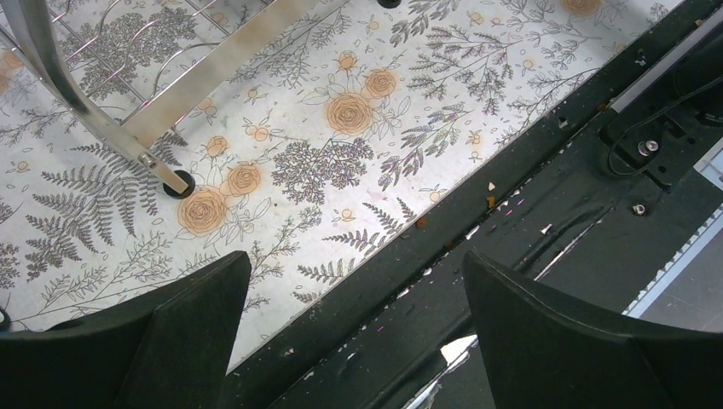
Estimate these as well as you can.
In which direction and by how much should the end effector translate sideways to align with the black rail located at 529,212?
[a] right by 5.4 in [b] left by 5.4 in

a

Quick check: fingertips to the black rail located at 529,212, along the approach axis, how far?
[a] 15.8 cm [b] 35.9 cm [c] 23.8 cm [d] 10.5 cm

d

